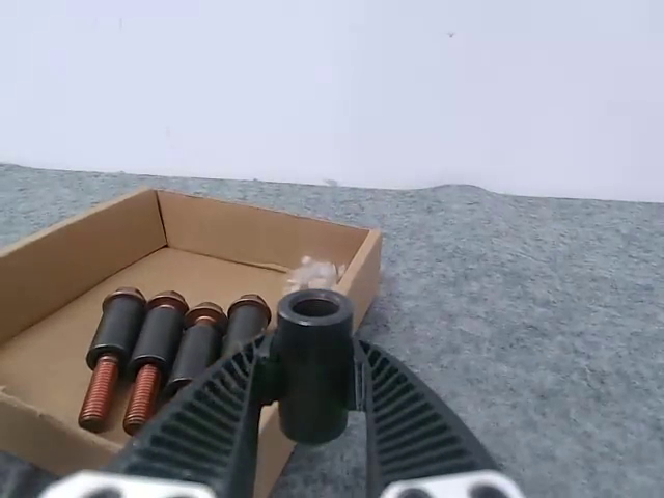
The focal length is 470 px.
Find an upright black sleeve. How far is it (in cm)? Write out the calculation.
Position in the image: (313, 358)
Edge pixels: (312, 288), (314, 443)
Span in the image = sqrt((314 - 312)**2 + (443 - 288)**2) = 155 px
Real span ~ 3.7 cm
Depth = focal length * real span / span in the image = 470 * 3.7 / 155 = 11.2 cm
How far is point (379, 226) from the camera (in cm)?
35.4
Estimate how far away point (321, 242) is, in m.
0.266
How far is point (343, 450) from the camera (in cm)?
17.7
